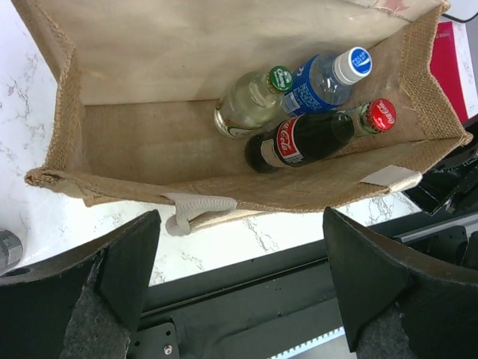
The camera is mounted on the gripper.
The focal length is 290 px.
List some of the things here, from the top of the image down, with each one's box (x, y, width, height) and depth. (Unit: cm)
1. burlap bag: [13, 0, 457, 233]; 35.2 cm
2. red book: [430, 22, 39, 101]; 62.3 cm
3. plastic water bottle: [282, 47, 90, 70]; 30.8 cm
4. clear glass bottle: [214, 66, 78, 72]; 31.8 cm
5. dark Coca-Cola bottle: [245, 98, 151, 75]; 30.8 cm
6. black plastic part: [138, 241, 203, 118]; 44.8 cm

